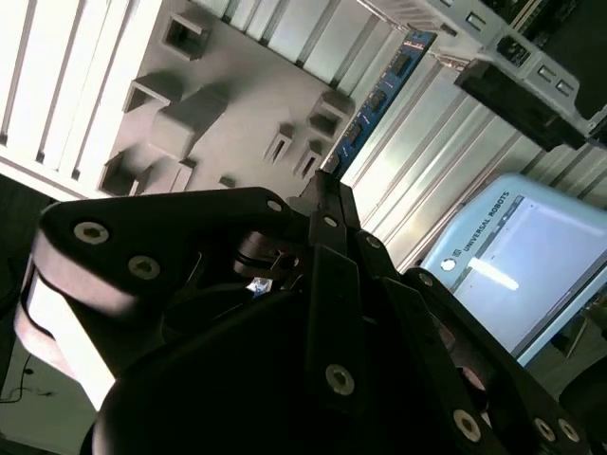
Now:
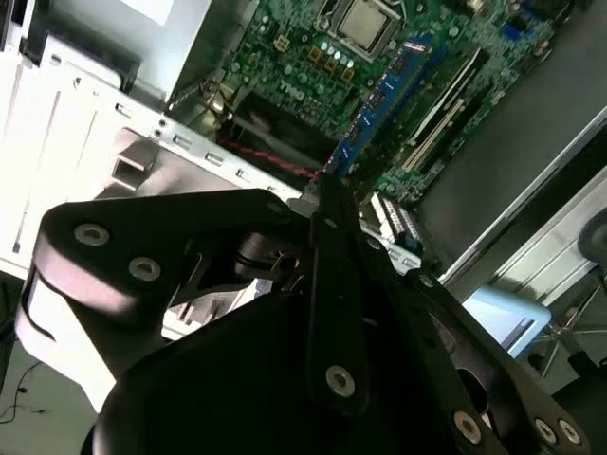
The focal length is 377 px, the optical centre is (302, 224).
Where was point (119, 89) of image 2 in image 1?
out of view
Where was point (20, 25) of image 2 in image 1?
out of view
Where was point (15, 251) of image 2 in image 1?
[36, 160]
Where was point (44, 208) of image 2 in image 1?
[71, 102]
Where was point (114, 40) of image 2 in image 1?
out of view
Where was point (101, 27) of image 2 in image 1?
out of view
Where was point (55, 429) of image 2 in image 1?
[62, 413]
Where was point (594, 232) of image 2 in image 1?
out of view
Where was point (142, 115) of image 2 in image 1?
out of view
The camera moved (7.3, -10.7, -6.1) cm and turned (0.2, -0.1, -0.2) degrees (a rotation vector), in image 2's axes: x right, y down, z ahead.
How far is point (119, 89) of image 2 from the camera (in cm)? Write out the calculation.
In image 1: out of view, so can't triangulate
Depth ≈ 22.2 cm
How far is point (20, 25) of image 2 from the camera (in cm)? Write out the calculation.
In image 1: out of view, so can't triangulate
Depth ≈ 20.7 cm
